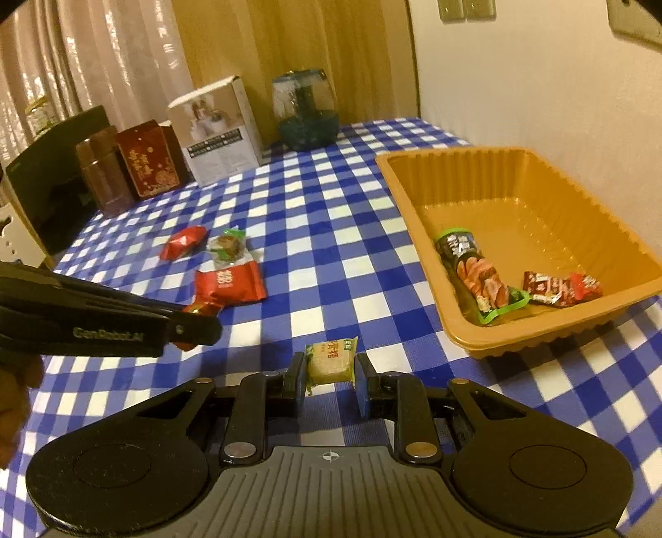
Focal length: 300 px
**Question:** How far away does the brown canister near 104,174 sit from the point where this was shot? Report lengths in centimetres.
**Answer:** 50

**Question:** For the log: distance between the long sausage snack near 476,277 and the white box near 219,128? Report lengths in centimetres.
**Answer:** 50

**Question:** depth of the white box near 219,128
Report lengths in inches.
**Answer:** 19

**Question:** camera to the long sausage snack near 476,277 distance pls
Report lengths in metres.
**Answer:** 0.22

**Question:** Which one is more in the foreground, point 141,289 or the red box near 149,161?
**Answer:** point 141,289

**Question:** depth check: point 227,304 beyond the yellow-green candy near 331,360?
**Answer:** yes

